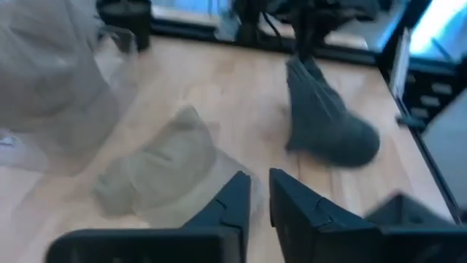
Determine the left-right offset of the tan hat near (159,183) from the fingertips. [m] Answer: 0.104m to the left
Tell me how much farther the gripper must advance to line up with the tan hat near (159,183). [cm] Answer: 15.4cm
